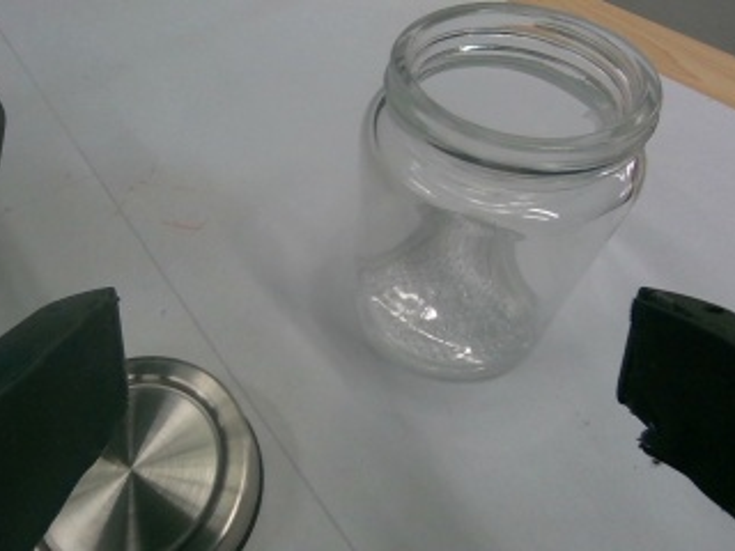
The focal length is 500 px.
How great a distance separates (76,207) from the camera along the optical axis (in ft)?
0.724

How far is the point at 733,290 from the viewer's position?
21.3cm

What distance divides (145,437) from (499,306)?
13.6 cm

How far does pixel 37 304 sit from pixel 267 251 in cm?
9.5

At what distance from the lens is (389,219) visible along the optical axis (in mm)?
228

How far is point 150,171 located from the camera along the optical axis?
0.238 meters

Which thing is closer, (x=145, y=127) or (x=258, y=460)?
(x=258, y=460)

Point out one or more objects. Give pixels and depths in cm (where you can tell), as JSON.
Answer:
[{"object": "lid", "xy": [155, 471], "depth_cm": 13.9}, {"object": "jar", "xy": [499, 196]}]

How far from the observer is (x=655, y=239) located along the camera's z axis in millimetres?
228

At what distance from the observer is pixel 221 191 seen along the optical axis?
23.2 cm

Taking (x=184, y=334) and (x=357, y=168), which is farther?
(x=357, y=168)

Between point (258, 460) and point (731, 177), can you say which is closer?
point (258, 460)

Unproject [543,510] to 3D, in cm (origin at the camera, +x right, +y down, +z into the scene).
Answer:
(5.3, 7.2, 15.7)

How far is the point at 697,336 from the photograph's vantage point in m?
0.078

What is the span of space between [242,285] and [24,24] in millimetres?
272

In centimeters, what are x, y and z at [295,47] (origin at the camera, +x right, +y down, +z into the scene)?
(-4.6, -14.4, 31.1)

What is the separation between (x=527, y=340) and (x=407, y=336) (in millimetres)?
45

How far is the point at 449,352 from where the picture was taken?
0.617 ft
